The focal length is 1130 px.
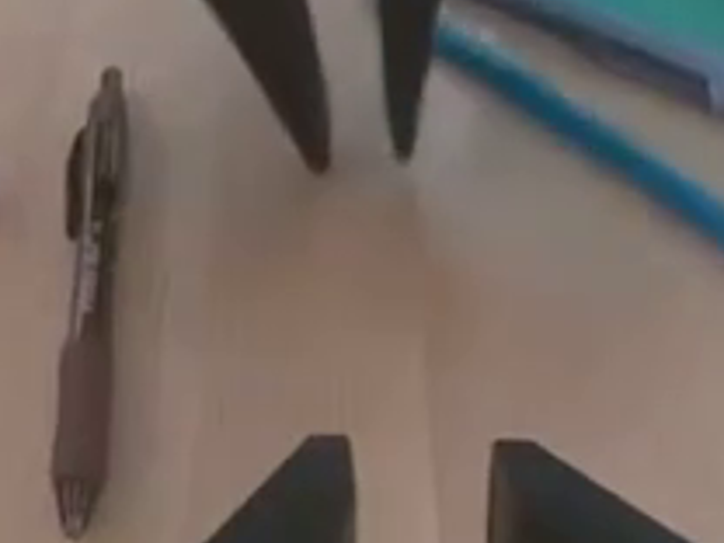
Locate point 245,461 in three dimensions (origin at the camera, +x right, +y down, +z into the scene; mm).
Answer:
(-24, 38, 227)

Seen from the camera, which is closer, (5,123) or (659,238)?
(659,238)

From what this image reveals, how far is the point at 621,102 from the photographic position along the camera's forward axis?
307mm

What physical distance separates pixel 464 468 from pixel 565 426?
2.3 cm

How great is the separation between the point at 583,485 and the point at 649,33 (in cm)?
23.7

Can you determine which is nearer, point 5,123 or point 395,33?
point 395,33

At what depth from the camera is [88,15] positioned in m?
0.341

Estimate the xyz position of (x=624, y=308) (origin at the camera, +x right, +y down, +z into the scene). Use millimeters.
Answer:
(58, 8, 256)

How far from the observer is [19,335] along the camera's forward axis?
25.2cm

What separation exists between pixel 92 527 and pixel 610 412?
0.352 feet

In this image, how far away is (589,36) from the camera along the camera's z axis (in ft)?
1.043

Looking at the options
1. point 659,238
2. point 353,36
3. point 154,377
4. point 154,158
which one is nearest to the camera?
point 154,377

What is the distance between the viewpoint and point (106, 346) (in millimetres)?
247

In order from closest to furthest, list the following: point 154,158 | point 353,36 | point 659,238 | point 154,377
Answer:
point 154,377
point 659,238
point 154,158
point 353,36

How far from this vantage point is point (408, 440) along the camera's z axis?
0.231 metres

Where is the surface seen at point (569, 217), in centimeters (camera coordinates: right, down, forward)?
(5.0, -1.3, 27.7)

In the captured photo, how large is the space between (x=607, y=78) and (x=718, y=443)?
0.121 meters

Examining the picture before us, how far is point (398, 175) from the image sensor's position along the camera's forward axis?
11.35 inches

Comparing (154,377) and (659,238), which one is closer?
(154,377)

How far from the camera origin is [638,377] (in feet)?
0.793

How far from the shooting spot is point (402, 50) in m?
0.264

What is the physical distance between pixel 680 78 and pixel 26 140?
0.174 metres

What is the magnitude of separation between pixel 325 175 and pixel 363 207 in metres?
0.015
